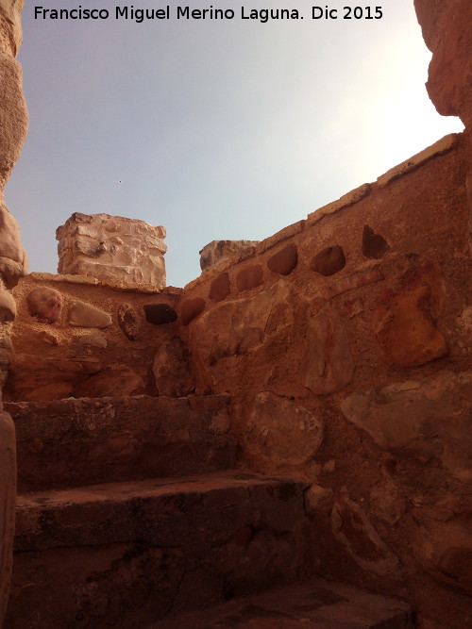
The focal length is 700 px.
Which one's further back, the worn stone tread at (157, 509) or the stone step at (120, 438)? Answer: The stone step.
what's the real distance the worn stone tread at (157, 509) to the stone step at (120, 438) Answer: 35cm.
